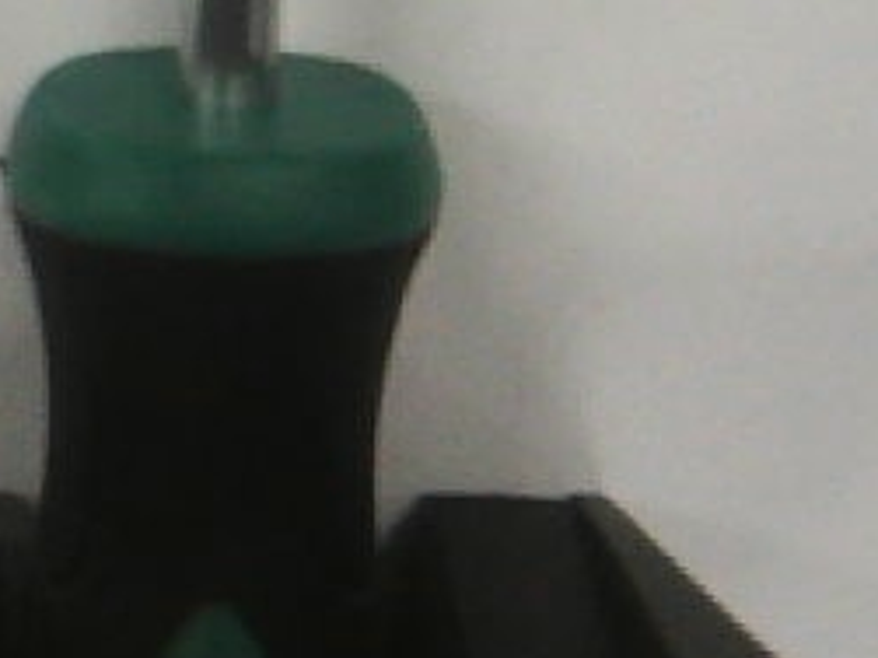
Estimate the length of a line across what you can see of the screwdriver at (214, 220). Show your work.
Real size ~ 2.3 cm
Opposite edges: (19, 220), (432, 220)
Apparent size = 432 - 19 = 413 px
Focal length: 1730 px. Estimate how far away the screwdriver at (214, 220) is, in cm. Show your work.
Depth = focal length * real size / apparent size = 1730 * 2.3 / 413 = 9.6 cm
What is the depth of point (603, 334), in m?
0.122
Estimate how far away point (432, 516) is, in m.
0.106
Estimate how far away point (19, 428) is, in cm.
12.0
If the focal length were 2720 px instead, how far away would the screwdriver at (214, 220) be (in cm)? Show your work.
Depth = focal length * real size / apparent size = 2720 * 2.3 / 413 = 15.1 cm
